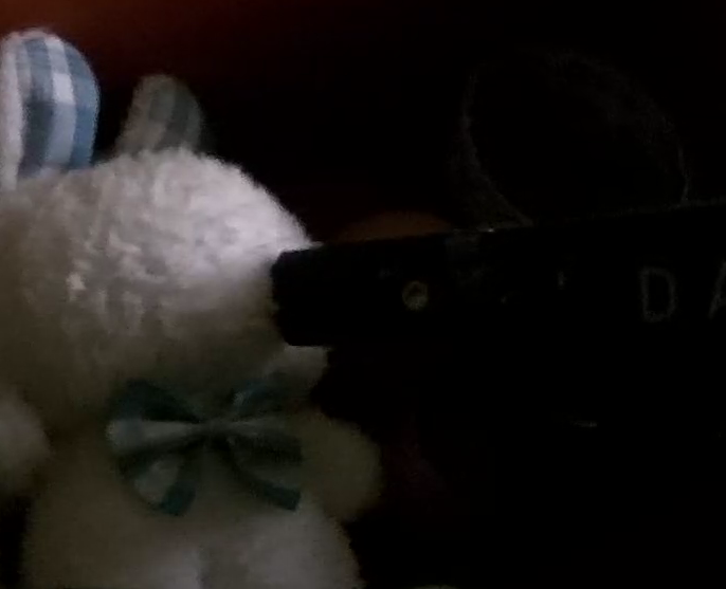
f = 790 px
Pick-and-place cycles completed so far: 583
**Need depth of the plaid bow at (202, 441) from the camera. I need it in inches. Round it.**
About 5 in

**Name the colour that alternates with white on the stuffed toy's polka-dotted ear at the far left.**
The ear is checked, not polka-dotted; blue

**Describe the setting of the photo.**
A very dark, dimly lit space

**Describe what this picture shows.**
A pale, fluffy stuffed toy with checked ears and a bow is seen in dim light, with a dark, lettered object in front of it.

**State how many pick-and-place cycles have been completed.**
583 pick-and-place cycles have been completed.

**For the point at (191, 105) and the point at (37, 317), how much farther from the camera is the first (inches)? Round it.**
About 3 in

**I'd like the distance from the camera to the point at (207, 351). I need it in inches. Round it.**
About 5 in

